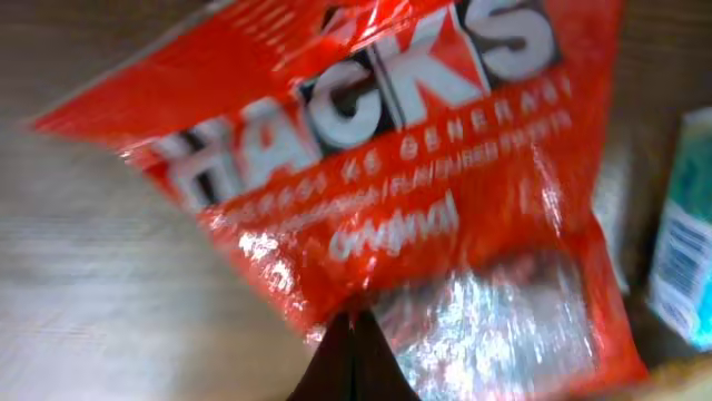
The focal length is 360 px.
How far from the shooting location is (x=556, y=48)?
8.2cm

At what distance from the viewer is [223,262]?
0.410ft

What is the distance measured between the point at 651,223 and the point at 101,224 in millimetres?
184

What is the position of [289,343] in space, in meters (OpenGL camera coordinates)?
(-0.027, -0.058, -0.147)

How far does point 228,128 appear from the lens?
0.081 metres

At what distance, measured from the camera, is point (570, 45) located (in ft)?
0.273

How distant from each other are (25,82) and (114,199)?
0.037 meters

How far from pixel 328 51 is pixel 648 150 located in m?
0.102

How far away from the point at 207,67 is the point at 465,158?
0.064m

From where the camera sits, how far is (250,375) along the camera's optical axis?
157mm

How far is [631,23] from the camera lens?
0.091 meters

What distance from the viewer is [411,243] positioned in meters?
0.088

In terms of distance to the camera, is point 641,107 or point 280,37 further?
point 641,107

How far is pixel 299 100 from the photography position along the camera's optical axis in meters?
0.079

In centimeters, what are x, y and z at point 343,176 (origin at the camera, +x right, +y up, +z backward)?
(-0.3, 0.5, -8.1)

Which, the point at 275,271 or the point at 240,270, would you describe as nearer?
the point at 275,271

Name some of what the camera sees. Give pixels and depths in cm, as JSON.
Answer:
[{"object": "red bag", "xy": [412, 167], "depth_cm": 8.2}]

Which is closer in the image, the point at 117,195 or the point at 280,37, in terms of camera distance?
the point at 280,37
